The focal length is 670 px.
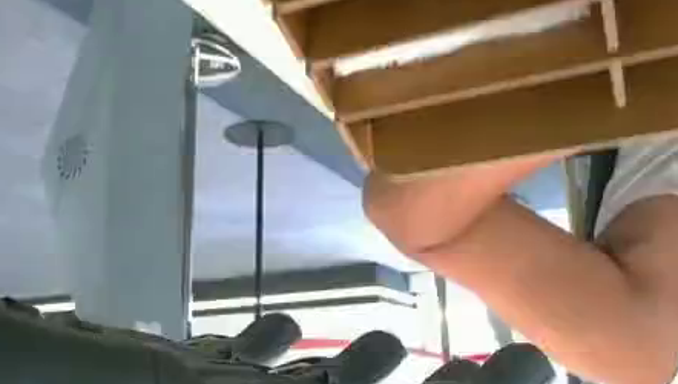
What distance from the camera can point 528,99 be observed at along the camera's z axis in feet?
0.821

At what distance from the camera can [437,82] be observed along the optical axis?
236 millimetres

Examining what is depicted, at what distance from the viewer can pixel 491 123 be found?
25.5cm

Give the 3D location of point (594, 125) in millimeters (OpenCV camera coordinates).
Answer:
(92, -24, 236)

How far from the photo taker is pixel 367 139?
27.4 centimetres

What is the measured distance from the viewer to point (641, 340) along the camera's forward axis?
638 millimetres

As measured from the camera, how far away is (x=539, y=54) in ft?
0.731

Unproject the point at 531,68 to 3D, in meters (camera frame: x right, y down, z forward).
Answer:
(0.065, -0.041, 0.223)

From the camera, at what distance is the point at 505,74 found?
0.742 feet

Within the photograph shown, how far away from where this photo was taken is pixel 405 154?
0.877ft

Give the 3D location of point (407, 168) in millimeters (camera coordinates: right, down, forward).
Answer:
(27, -9, 265)

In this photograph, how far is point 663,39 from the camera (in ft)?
0.676
